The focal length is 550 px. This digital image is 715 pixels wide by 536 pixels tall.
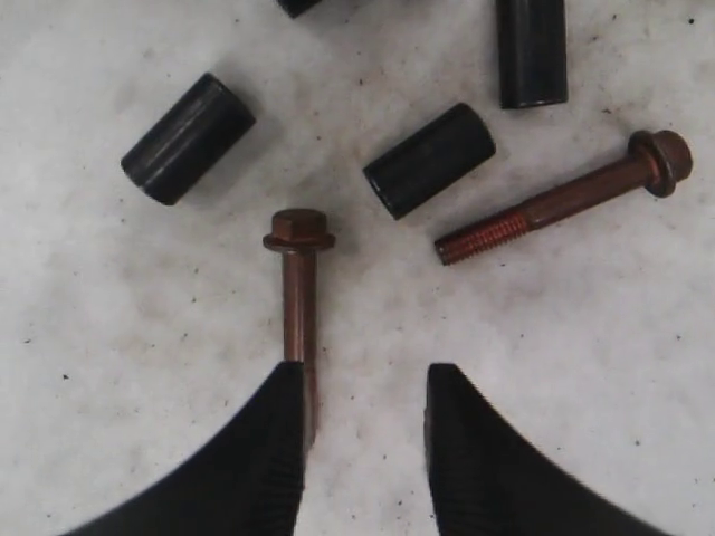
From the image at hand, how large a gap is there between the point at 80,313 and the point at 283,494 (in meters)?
0.113

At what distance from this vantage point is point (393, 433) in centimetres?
18.2

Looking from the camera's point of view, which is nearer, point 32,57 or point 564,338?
point 32,57

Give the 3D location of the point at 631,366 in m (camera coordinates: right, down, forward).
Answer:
(0.090, 0.040, 0.183)

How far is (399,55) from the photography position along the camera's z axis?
16.0 centimetres

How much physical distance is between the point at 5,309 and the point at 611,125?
0.190 m

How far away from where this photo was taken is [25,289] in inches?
6.52

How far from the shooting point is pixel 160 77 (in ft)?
0.516

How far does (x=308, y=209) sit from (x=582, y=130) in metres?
0.086

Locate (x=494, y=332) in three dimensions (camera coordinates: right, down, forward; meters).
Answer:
(0.044, 0.028, 0.177)

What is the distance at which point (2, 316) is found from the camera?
167 millimetres

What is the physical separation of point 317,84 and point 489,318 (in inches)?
3.54

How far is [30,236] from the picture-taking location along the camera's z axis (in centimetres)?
16.3

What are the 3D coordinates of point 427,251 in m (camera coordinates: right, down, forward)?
(0.021, 0.002, 0.171)

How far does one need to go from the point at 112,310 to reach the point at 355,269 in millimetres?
75

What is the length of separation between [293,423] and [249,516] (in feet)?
0.091

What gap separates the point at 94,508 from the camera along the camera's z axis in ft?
0.591

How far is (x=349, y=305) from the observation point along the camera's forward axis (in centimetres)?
17.3

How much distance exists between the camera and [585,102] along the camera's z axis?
0.166 meters

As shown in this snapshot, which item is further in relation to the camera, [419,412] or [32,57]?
[419,412]
